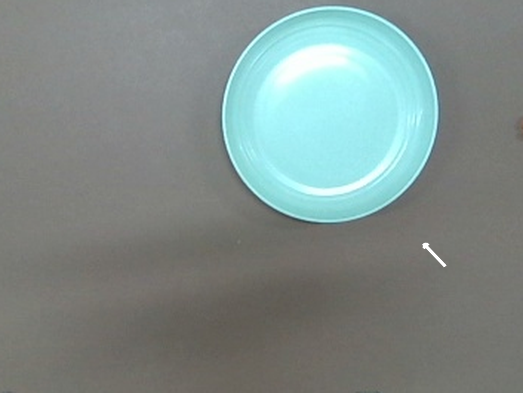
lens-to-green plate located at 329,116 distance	551 mm.
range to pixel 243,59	520 mm.
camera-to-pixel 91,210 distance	555 mm.
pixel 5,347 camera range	571 mm.
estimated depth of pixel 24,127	538 mm.
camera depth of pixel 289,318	584 mm.
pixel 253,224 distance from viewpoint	567 mm.
